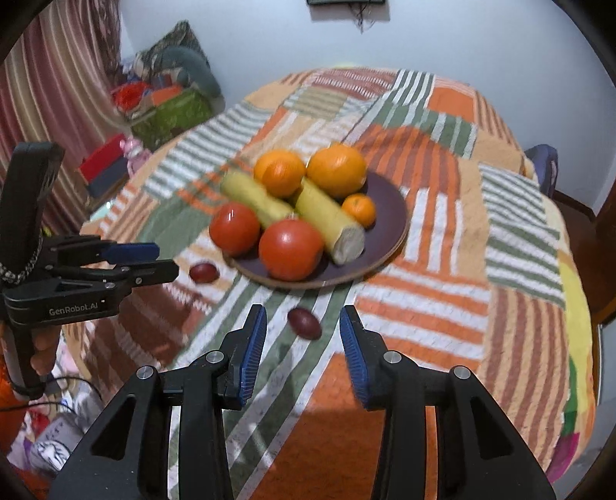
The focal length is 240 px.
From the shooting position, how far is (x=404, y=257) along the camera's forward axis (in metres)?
0.197

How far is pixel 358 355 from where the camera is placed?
8.2cm

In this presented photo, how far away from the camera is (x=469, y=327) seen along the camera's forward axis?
147 millimetres

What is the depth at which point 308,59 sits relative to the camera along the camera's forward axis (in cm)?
101.0

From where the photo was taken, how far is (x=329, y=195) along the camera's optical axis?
252 mm

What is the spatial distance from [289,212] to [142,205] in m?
0.293

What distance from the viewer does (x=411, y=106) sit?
1.268ft

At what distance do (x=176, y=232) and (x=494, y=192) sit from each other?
0.416 m

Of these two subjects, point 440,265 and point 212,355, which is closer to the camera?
point 212,355

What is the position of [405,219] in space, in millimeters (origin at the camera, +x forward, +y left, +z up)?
(205, -97, 33)

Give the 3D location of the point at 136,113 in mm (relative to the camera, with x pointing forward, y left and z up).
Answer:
(1074, 1086, 934)

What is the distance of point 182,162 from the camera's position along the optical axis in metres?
0.368

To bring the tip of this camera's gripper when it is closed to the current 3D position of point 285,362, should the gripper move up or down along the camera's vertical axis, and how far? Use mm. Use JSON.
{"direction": "down", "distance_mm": 39}

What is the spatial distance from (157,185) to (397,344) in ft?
1.384

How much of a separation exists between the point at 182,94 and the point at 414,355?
171.9cm

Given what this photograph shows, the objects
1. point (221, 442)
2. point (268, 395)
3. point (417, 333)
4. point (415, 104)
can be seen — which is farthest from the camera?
point (415, 104)

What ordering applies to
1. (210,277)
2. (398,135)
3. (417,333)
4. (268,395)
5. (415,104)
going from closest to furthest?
(268,395) < (417,333) < (210,277) < (398,135) < (415,104)

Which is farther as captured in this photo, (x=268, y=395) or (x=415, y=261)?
(x=415, y=261)

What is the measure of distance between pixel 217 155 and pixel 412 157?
32.6 cm

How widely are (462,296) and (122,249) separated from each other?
0.293 meters

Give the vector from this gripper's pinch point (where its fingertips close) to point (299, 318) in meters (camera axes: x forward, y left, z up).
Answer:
(0.036, 0.002, -0.008)

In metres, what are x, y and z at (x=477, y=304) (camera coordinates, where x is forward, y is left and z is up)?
(0.155, -0.147, -0.041)

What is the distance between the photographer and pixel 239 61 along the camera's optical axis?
1.101m

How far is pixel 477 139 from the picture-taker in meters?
0.319

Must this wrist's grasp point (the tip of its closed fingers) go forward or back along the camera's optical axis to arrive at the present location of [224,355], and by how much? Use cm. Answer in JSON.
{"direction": "back", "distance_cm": 5.1}

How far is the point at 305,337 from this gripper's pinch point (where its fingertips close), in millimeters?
40

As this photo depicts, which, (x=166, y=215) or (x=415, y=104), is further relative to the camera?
(x=415, y=104)
